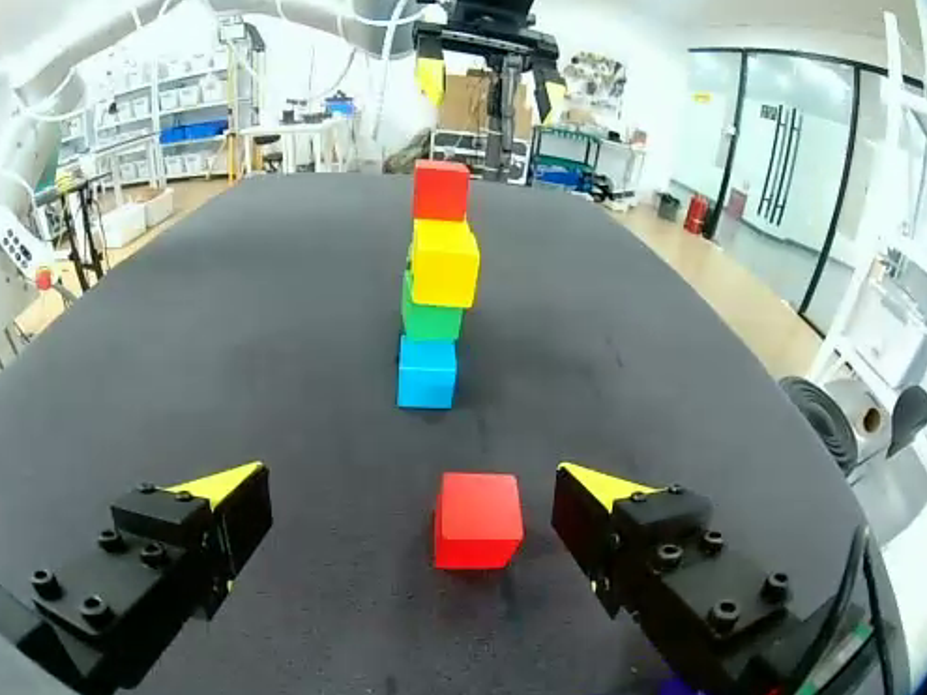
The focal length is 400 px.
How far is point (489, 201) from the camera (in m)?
0.601
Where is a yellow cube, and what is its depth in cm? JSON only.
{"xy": [444, 250], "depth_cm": 18.3}
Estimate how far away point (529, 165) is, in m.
3.663
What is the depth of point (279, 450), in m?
0.184
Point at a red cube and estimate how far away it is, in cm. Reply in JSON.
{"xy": [478, 512], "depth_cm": 13.4}
